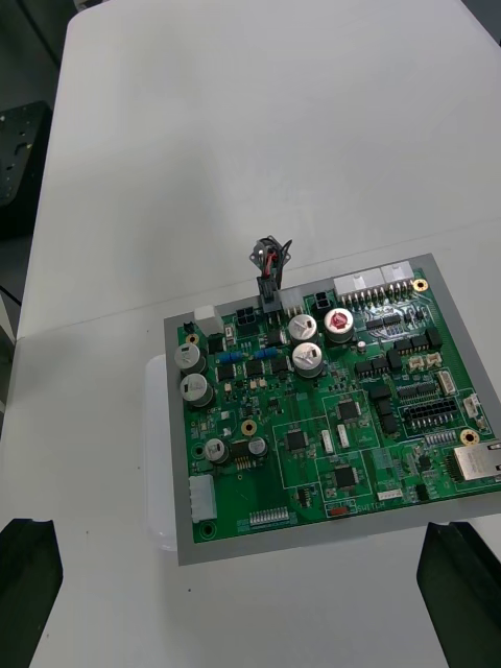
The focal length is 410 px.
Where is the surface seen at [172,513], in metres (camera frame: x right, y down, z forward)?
(-0.049, 0.120, 0.276)

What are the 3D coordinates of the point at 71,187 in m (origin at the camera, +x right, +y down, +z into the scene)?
(-0.274, -0.234, 0.644)

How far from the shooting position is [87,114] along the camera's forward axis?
740mm

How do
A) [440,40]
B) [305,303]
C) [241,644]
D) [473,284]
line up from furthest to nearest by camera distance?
1. [440,40]
2. [473,284]
3. [241,644]
4. [305,303]

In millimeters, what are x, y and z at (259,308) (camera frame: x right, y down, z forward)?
(10, -18, 277)

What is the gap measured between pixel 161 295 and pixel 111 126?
1.294ft

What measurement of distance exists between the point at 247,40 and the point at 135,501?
2.553 ft

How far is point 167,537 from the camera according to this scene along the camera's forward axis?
0.276 m

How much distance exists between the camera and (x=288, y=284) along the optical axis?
0.462 meters

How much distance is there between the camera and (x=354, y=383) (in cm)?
25.0

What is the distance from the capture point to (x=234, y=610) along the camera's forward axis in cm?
33.1

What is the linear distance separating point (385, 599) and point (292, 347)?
21.5 cm

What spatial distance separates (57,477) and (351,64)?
0.701m

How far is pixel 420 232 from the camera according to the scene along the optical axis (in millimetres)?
455

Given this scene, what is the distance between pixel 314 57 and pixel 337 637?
0.765 metres

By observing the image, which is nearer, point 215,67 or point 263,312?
point 263,312

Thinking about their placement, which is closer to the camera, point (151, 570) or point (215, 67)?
point (151, 570)

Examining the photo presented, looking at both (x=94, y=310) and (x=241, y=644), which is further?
(x=94, y=310)

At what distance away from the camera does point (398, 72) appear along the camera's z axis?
1.947 feet

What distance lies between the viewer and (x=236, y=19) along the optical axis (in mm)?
776

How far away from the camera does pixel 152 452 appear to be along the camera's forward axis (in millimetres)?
301

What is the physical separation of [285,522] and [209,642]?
7.10 inches

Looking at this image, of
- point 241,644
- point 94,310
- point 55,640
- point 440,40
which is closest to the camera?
point 241,644
